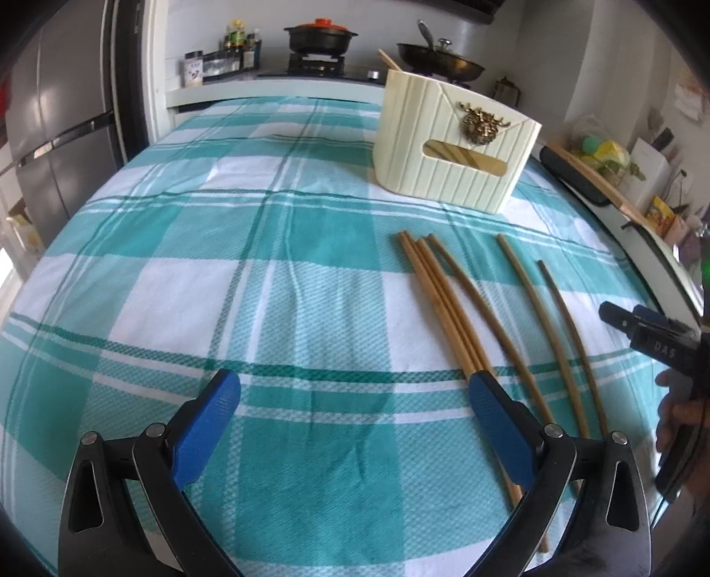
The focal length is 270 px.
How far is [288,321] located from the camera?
0.151 meters

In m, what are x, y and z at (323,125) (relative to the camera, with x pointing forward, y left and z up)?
(0.404, 0.050, 0.288)

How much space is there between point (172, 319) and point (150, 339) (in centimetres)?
1.9

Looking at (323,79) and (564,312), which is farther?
(323,79)

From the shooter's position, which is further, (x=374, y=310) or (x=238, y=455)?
(x=374, y=310)

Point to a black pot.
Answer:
(319, 38)

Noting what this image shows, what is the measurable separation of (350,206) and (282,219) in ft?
0.211

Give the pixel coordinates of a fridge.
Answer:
(58, 133)

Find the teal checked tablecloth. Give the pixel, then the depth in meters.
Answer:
(222, 248), 0.183 meters

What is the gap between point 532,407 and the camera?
132 millimetres

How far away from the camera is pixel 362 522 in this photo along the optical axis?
3.45 inches

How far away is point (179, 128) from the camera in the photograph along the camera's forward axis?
1.241ft

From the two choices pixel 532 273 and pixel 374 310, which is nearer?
pixel 374 310

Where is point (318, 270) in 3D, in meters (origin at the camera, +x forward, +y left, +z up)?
(0.181, 0.023, 0.016)

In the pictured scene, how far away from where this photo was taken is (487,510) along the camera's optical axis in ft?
0.301

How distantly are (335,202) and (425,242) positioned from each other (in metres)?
0.090

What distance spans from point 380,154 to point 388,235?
114mm

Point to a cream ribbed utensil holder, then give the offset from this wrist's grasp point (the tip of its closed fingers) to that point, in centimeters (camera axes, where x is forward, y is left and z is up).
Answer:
[452,142], offset (8.9, -9.5, 17.8)

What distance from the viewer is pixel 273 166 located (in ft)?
0.906

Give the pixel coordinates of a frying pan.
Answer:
(439, 61)

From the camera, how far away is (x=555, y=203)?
36.8cm

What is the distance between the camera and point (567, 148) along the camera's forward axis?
26.06 inches
